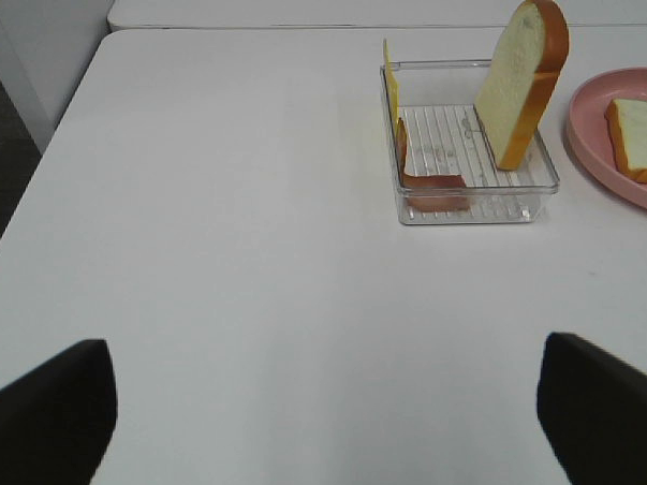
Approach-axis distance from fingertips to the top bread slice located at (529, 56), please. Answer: 372 millimeters
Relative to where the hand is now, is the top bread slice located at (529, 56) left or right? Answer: right
